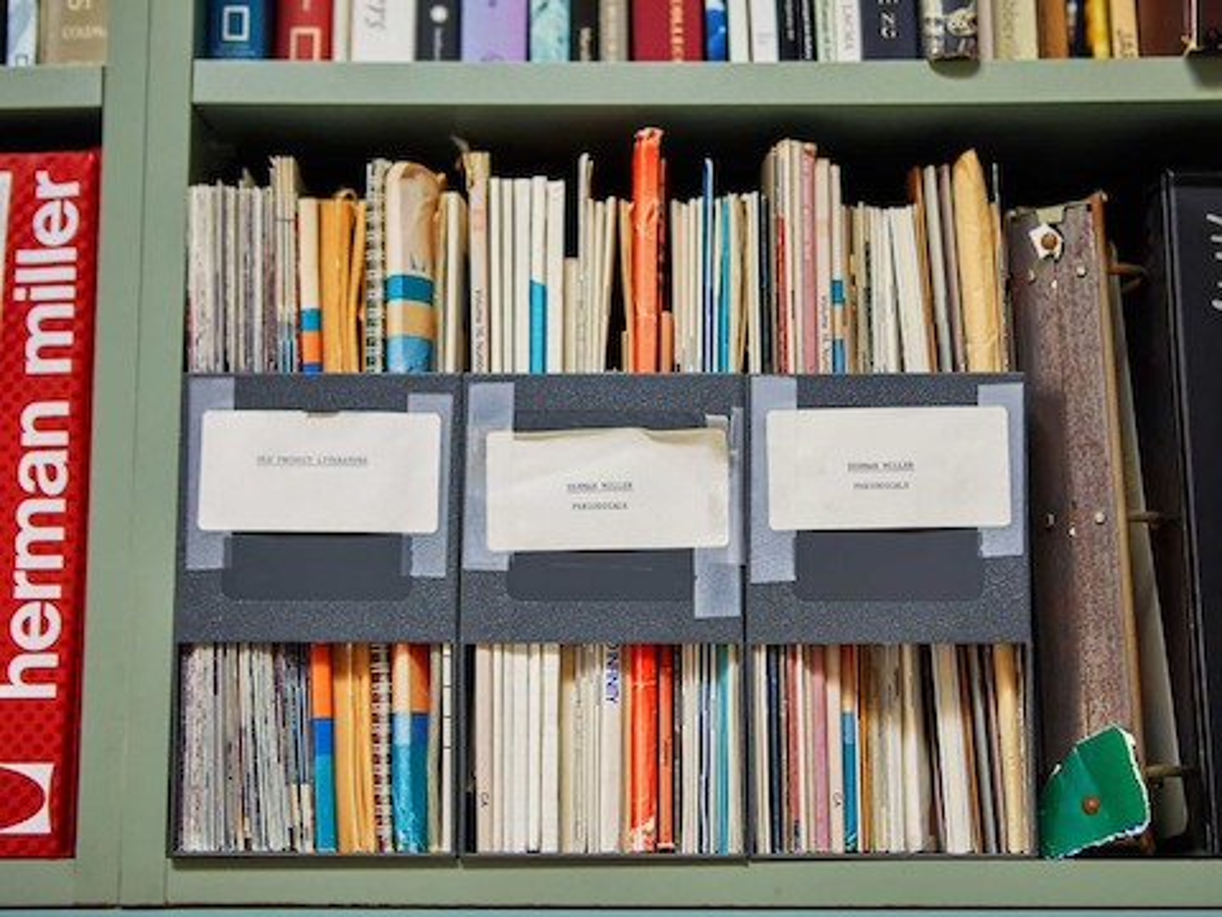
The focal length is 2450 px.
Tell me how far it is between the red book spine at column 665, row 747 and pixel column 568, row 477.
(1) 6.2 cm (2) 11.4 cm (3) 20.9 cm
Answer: (2)
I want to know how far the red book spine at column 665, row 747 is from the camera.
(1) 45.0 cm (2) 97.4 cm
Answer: (2)
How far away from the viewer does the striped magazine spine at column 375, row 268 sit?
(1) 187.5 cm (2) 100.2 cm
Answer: (2)
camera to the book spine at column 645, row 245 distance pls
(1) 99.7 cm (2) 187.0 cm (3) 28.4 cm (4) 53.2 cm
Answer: (1)
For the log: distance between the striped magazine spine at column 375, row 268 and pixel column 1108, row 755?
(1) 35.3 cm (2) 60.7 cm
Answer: (1)
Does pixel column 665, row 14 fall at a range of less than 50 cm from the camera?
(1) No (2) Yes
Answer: (1)
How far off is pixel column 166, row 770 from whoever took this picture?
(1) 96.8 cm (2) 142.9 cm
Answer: (1)
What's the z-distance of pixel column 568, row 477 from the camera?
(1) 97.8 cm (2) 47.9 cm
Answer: (1)
